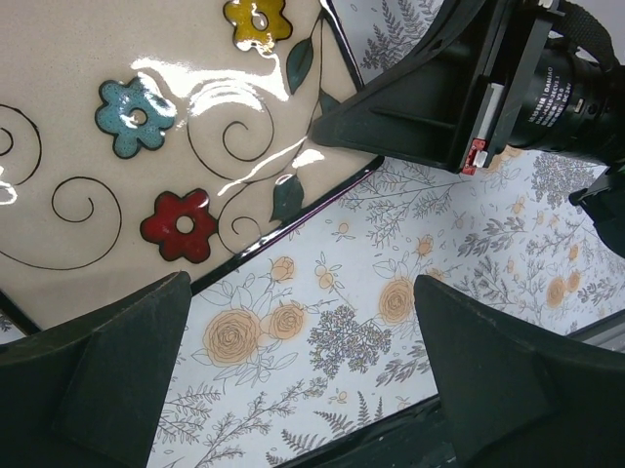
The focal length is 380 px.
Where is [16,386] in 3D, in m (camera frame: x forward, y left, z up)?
(0.061, 0.047, -0.024)

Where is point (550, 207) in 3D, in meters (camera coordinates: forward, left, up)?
(0.429, -0.278, 0.035)

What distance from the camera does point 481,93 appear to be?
0.20 metres

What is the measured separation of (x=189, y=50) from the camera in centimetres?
19.2

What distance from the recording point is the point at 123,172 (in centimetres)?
18.7

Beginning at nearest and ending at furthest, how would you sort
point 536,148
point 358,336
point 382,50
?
point 536,148, point 382,50, point 358,336

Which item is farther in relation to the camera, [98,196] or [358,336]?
[358,336]

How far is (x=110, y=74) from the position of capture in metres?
0.18

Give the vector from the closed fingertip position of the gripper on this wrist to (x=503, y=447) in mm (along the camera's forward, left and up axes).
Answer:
(-66, -45, -28)

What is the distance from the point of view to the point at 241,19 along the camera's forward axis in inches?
7.87

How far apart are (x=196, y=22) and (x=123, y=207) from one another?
0.328 ft

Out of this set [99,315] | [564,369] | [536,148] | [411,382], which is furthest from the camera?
[411,382]

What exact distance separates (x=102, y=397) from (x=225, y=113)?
15.7 cm

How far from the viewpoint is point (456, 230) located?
1.167ft

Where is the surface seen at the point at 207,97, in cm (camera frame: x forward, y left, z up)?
(20.0, 5.1, 7.3)

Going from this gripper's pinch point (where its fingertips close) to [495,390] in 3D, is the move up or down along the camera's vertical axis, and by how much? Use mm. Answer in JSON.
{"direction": "down", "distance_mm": 17}

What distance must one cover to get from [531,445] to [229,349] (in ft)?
0.70

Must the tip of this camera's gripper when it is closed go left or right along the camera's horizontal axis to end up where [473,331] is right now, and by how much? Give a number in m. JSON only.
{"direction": "right", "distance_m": 0.045}

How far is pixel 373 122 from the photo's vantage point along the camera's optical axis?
0.720 feet

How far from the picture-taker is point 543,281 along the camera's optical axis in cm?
44.4

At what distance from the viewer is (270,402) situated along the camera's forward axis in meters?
0.28

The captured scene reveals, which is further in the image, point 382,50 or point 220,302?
point 382,50

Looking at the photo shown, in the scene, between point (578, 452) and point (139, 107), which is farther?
point (139, 107)

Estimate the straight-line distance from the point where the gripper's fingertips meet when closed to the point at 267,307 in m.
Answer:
0.13

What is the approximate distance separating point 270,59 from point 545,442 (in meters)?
0.21

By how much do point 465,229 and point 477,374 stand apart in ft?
0.95

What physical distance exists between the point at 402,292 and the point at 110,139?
25.2 centimetres
